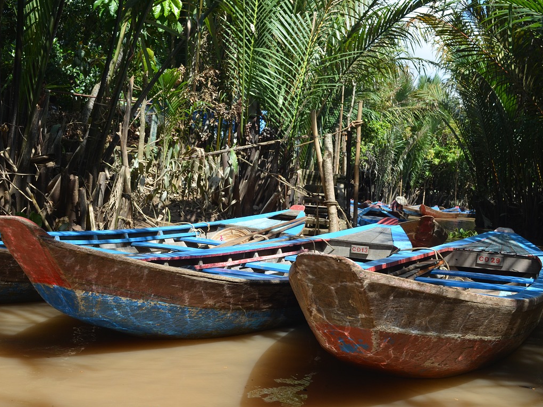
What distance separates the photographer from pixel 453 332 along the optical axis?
10.9ft

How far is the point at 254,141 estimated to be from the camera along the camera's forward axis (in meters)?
8.38

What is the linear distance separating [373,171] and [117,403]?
83.7 ft

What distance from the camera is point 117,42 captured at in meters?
7.55

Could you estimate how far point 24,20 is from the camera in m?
5.84

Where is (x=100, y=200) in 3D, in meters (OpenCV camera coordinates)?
(-2.02, -0.04, 6.35)

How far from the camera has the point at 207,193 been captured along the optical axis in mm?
8053

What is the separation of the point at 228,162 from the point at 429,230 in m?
3.32

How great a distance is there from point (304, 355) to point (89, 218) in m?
3.22

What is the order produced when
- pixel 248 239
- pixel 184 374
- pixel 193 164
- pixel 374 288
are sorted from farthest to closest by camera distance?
pixel 193 164 → pixel 248 239 → pixel 184 374 → pixel 374 288

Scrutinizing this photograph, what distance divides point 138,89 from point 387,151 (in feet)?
58.8

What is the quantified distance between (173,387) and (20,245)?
1.42 m

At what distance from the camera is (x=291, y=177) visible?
31.1 ft

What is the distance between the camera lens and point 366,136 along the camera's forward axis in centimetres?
2162

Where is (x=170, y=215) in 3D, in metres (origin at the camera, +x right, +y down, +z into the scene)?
(-1.54, 0.19, 8.27)

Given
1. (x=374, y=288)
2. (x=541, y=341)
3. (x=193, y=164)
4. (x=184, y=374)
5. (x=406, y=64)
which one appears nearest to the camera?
(x=374, y=288)

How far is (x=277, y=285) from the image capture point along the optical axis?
4407 millimetres

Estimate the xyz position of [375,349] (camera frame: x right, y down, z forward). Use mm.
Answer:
(610, 858, 3216)

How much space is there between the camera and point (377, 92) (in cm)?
1769

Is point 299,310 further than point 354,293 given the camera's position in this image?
Yes

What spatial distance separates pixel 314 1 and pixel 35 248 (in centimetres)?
563

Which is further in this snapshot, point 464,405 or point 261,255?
point 261,255

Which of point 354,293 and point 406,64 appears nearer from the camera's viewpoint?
point 354,293
